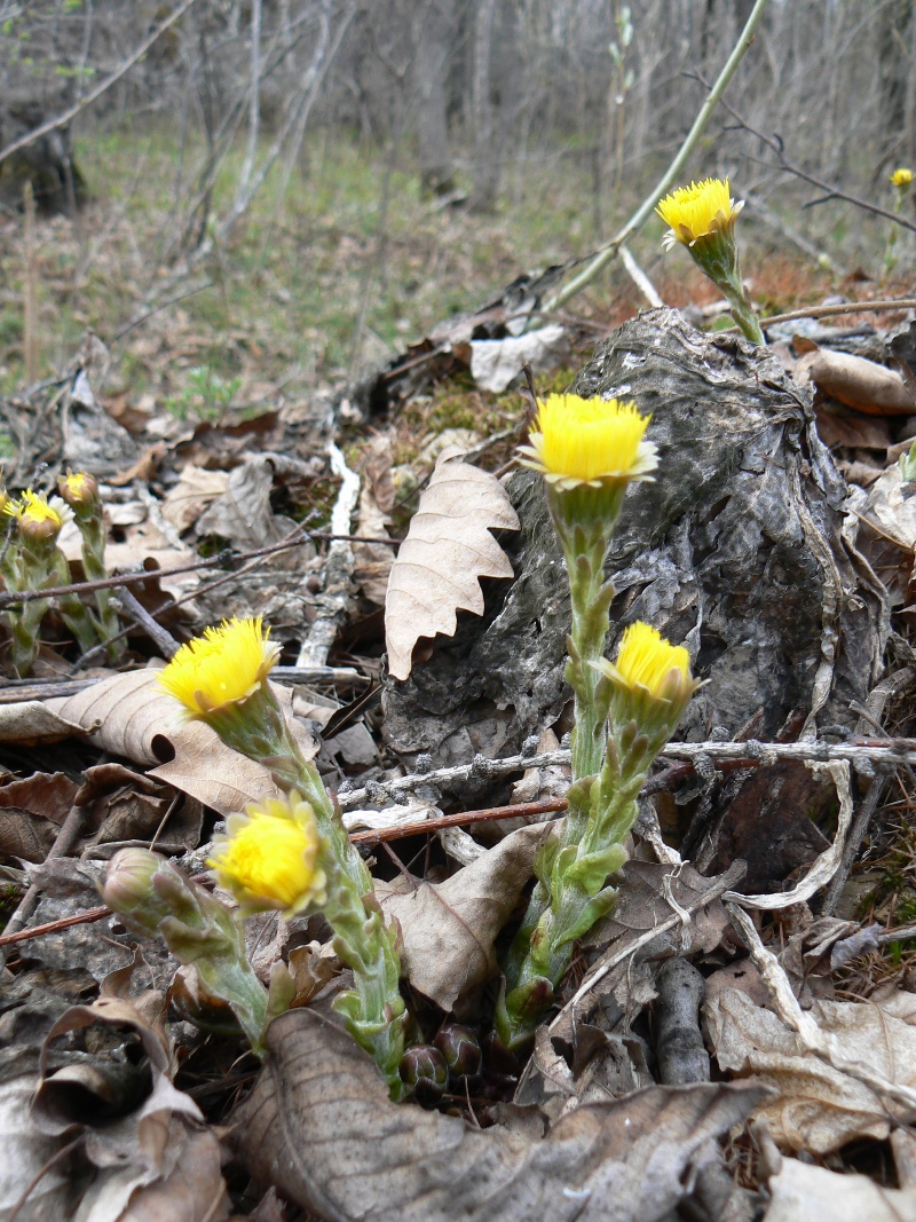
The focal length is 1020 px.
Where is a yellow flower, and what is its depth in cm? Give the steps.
Pixel: (589, 441)
Opposite edges: (529, 438), (655, 448)
Size in pixels = √((655 − 529)² + (448 − 438)²) = 126 px
Actual size ≈ 1.9 cm
Depth = focal length × actual size ÷ size in pixels = 1020 × 1.9 ÷ 126 = 15.4 cm
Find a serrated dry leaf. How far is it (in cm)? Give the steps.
Pixel: (172, 741)
Opposite edges: (46, 701), (275, 787)
Size in pixels = √((275 − 46)² + (787 − 701)²) = 245 px
Actual size ≈ 5.4 cm
Depth = focal length × actual size ÷ size in pixels = 1020 × 5.4 ÷ 245 = 22.5 cm
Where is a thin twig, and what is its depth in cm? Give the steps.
Pixel: (459, 820)
Opposite edges: (349, 837), (567, 803)
Size in pixels = √((567 − 349)² + (837 − 803)²) = 221 px
Actual size ≈ 4.2 cm
Depth = focal length × actual size ÷ size in pixels = 1020 × 4.2 ÷ 221 = 19.4 cm
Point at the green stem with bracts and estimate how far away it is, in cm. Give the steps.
Pixel: (585, 744)
Opposite edges: (516, 1042), (609, 480)
Size in pixels = √((609 − 516)² + (1042 − 480)²) = 570 px
Actual size ≈ 9.8 cm
Depth = focal length × actual size ÷ size in pixels = 1020 × 9.8 ÷ 570 = 17.5 cm
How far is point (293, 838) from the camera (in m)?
0.15
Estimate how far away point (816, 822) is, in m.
0.21
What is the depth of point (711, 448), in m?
0.21
